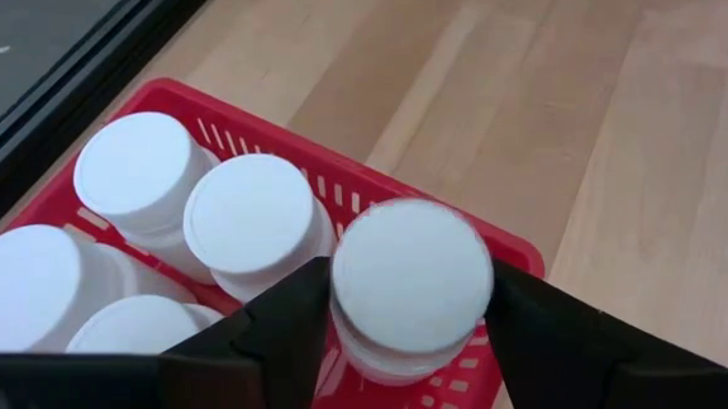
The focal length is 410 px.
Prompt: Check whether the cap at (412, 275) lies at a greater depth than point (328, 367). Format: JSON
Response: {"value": false}

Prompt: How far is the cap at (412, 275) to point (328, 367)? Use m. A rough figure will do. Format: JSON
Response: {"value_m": 0.08}

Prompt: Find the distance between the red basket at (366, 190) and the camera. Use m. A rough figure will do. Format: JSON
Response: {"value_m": 0.13}

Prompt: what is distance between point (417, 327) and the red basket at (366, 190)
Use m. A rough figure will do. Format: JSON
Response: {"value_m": 0.06}

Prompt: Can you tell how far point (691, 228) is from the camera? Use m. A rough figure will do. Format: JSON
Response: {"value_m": 0.17}

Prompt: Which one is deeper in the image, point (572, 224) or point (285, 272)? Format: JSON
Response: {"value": "point (572, 224)"}

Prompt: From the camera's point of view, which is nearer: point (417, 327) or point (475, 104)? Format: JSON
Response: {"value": "point (417, 327)"}

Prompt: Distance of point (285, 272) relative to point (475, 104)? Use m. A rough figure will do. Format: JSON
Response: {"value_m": 0.15}

